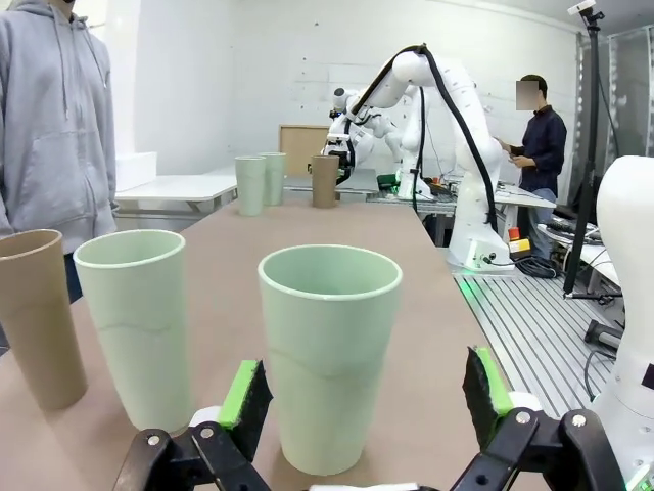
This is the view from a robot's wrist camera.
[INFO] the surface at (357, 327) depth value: 19.6cm.
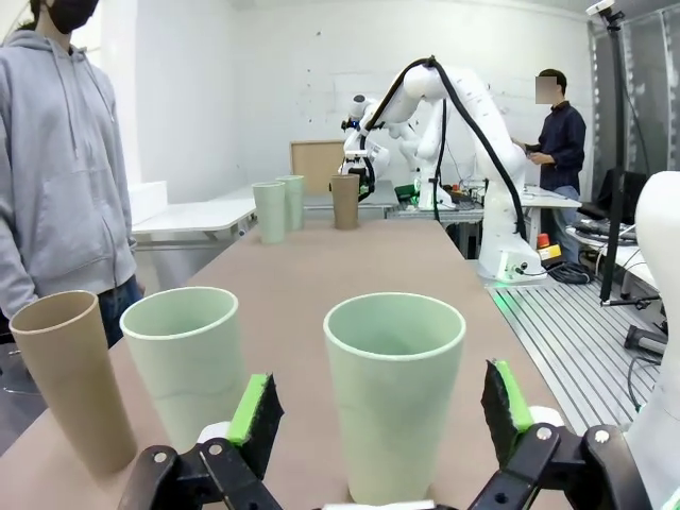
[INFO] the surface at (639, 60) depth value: 231.2cm.
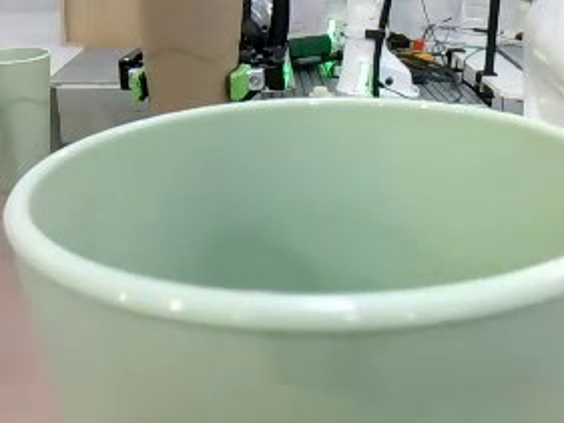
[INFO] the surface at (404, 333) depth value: 6.1cm.
